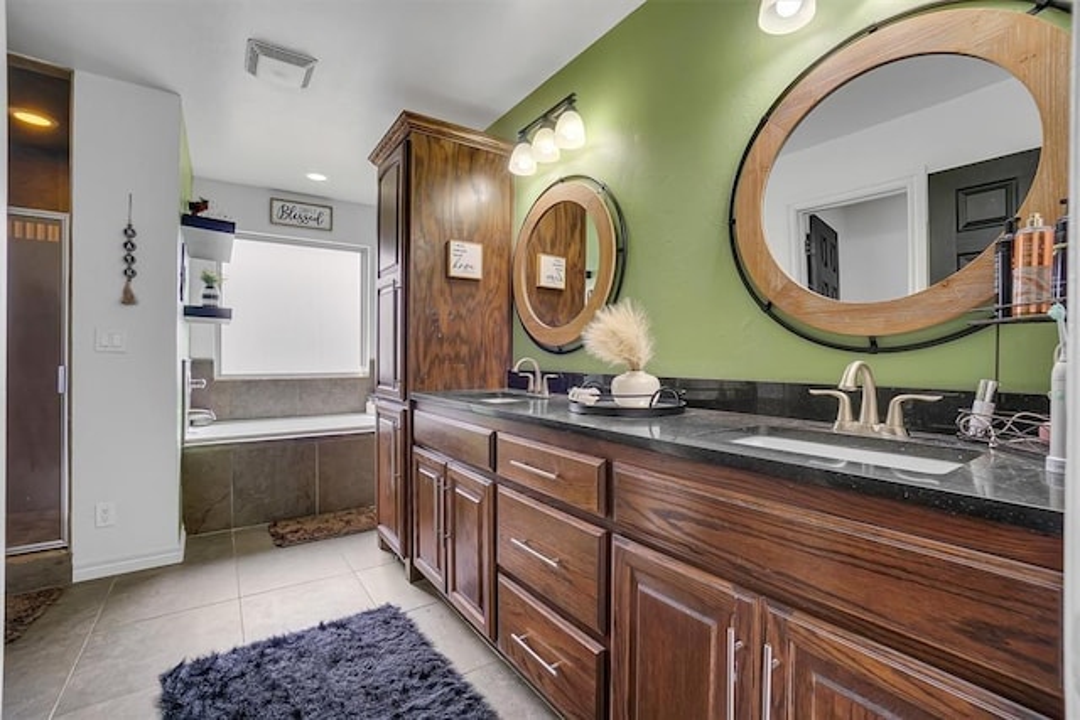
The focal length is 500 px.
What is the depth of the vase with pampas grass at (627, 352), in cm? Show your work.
Endpoints: (606, 305), (643, 407)
Real span: about 36.9 cm
Span in the image = sqrt((643 - 606)^2 + (407 - 305)^2) = 109 px
Distance = focal length * real span / span in the image = 500 * 36.9 / 109 = 169.3 cm
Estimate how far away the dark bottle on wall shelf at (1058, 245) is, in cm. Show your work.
Endpoints: (1060, 199), (1059, 303)
Real span: about 18.9 cm
Span in the image = sqrt((1060 - 1059)^2 + (303 - 199)^2) = 104 px
Distance = focal length * real span / span in the image = 500 * 18.9 / 104 = 90.9 cm
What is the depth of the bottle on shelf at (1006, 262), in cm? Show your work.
Endpoints: (1007, 219), (1000, 319)
Real span: about 20.7 cm
Span in the image = sqrt((1007 - 1000)^2 + (319 - 219)^2) = 100 px
Distance = focal length * real span / span in the image = 500 * 20.7 / 100 = 103.5 cm
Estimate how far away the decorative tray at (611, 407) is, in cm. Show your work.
Endpoints: (570, 411), (685, 400)
Real span: about 37.1 cm
Span in the image = sqrt((685 - 570)^2 + (411 - 400)^2) = 116 px
Distance = focal length * real span / span in the image = 500 * 37.1 / 116 = 159.9 cm
